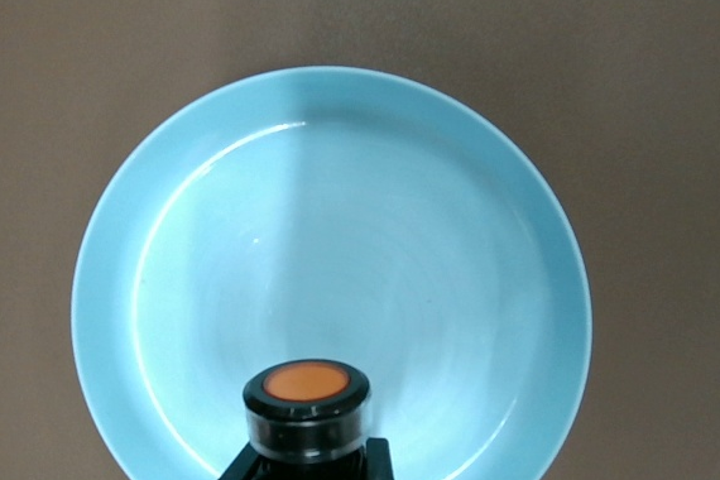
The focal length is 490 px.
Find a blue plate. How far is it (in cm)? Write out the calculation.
Pixel: (334, 212)
Opposite edges: (75, 276), (589, 302)
Apparent size = √((589 - 75)² + (302 - 276)²) = 515 px
Real size ≈ 18.2 cm
Distance from the camera = focal length × real size / apparent size = 490 × 18.2 / 515 = 17.3 cm
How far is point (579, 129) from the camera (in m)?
0.18
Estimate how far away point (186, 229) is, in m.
0.18
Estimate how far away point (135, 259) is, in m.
0.18
